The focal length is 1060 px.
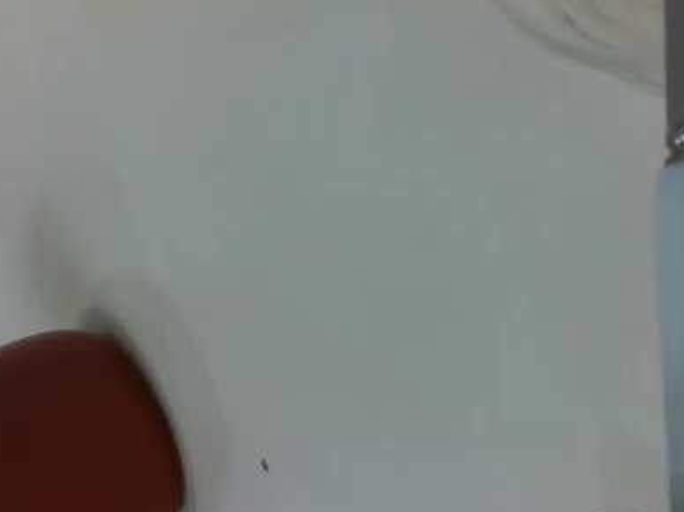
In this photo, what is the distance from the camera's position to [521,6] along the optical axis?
17.8 cm

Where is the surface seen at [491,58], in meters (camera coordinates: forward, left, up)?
(0.188, -0.026, 0.034)

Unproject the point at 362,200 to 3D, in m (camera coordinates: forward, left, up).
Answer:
(0.233, -0.004, 0.012)

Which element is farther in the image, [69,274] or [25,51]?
[69,274]

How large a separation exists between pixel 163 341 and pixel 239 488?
2.15 inches

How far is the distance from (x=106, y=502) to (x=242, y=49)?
0.175m

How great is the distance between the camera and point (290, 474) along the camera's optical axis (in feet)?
1.004

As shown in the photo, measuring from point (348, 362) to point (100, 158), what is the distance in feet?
0.426

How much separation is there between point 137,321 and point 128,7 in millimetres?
115

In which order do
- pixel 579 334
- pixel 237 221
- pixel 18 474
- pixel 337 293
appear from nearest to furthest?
pixel 579 334 < pixel 337 293 < pixel 237 221 < pixel 18 474

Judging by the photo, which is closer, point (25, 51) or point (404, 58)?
point (404, 58)

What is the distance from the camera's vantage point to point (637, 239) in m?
0.174

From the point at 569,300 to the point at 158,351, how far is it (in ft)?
0.650

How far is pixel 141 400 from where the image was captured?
1.206ft

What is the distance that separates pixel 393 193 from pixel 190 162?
0.089 m

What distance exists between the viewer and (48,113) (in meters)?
0.371

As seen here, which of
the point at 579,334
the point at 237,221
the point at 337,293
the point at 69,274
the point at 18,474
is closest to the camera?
the point at 579,334

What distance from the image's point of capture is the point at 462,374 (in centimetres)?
22.3

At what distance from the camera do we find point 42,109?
0.373 m

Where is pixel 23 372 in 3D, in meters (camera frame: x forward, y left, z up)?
(0.362, 0.108, -0.040)

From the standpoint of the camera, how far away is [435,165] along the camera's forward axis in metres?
0.209

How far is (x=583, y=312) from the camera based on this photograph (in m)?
0.189
